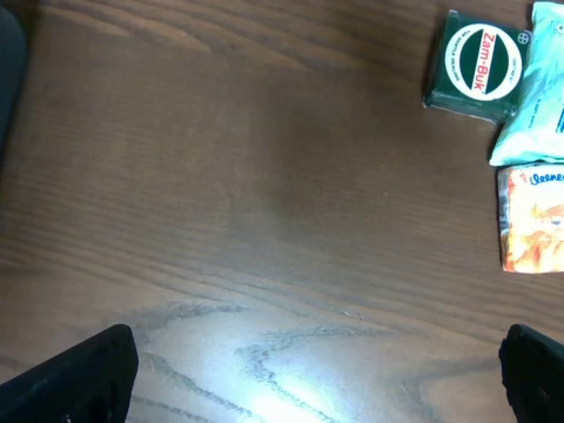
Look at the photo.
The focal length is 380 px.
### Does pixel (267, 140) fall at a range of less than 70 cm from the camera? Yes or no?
Yes.

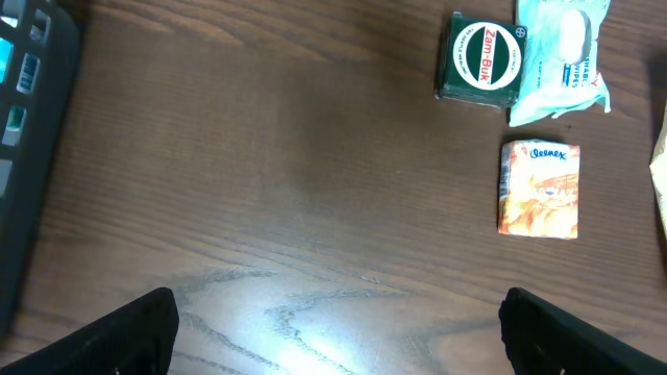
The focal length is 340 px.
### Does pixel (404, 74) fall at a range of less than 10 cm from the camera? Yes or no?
No.

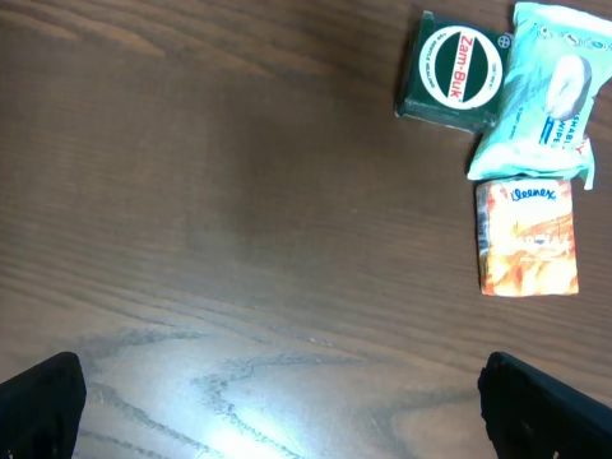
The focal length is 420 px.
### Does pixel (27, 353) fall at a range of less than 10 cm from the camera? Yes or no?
No.

